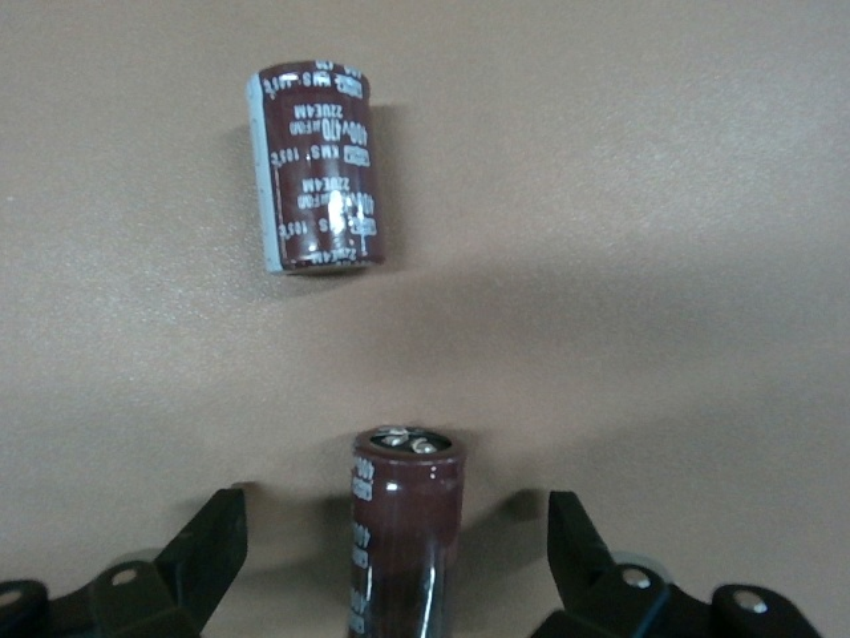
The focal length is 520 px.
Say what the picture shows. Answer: Two dark brown capacitors with pale printing are on a plain beige surface, with one between the open black jaws of a gripper.
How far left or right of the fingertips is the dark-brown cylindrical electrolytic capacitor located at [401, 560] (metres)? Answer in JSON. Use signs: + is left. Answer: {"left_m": -0.004}
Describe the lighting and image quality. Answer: Dim, slightly grainy, with soft shadows
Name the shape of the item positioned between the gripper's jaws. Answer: A cylinder
